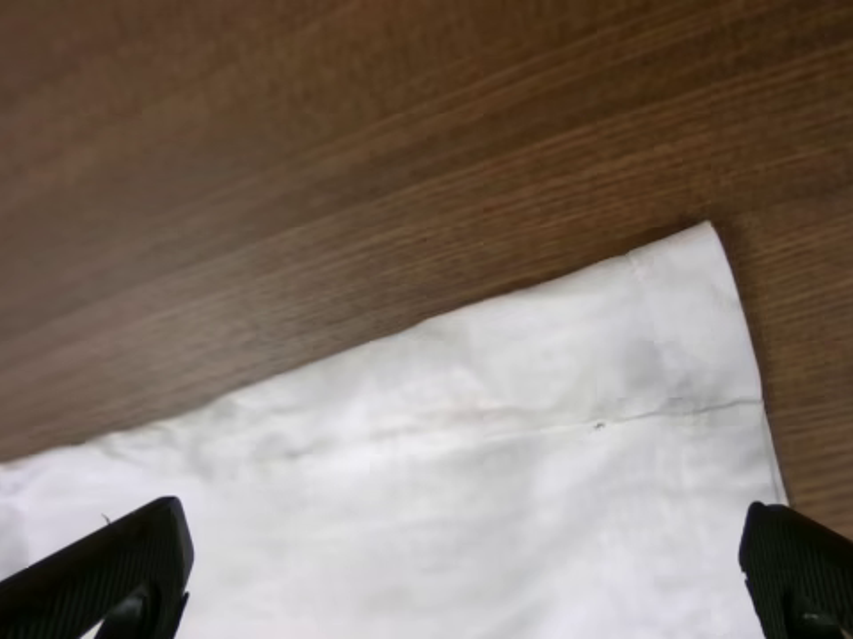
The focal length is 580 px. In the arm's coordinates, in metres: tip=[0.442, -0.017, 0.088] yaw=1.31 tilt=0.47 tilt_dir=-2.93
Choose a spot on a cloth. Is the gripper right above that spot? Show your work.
Cloth: at (489, 480)
Going straight down, the gripper lands at: (547, 421)
Gap right in the picture ≈ -0.019 m
Gap up in the picture ≈ -0.022 m
Picture right, in the arm's axes = (cos(yaw), sin(yaw)) = (cos(1.31), sin(1.31)) = (0.258, 0.966)
Picture up, in the arm's axes = (-sin(yaw), cos(yaw)) = (-0.966, 0.258)
Move = gap right × picture right + gap up × picture up = -0.019 × (0.258, 0.966) + (-0.022) × (-0.966, 0.258) = (0.016, -0.024) m
New position = tip + move = (0.442, -0.017) + (0.016, -0.024) = (0.458, -0.041) m
Distance to move = √(0.016² + (-0.024)²) = 0.029 m
Lined up (within 0.02 m)? 0.029 ≥ 0.02, so no
